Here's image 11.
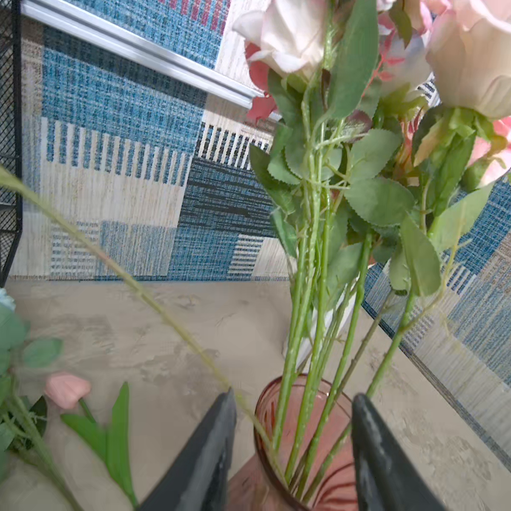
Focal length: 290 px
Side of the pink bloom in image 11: left.
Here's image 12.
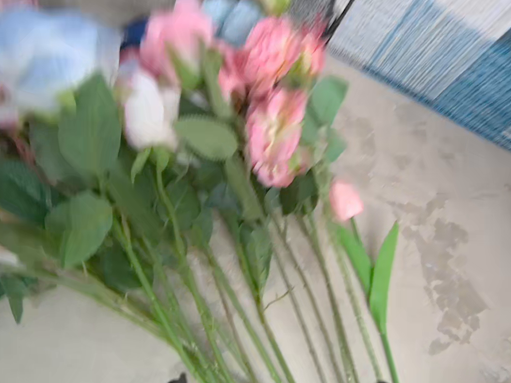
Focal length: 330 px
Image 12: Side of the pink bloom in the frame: right.
